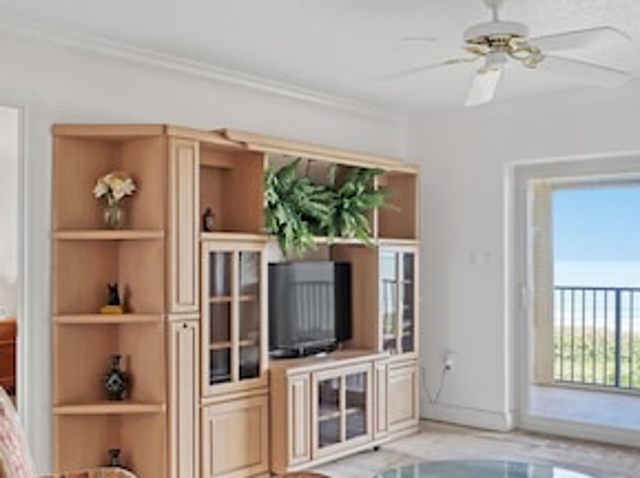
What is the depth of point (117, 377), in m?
3.949
